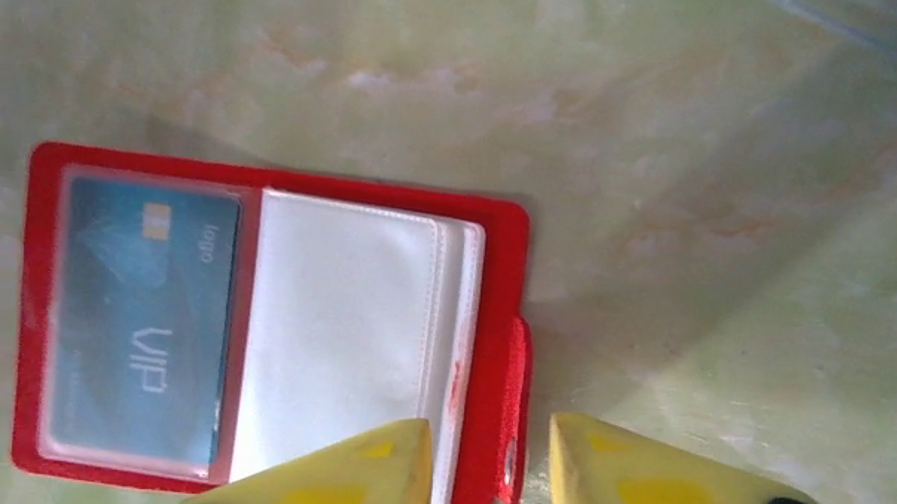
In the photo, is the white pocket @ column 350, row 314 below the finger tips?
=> No.
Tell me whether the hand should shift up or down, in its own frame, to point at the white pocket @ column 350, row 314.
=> Down.
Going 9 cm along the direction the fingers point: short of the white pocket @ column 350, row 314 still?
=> No.
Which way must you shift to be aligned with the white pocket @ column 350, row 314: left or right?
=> left
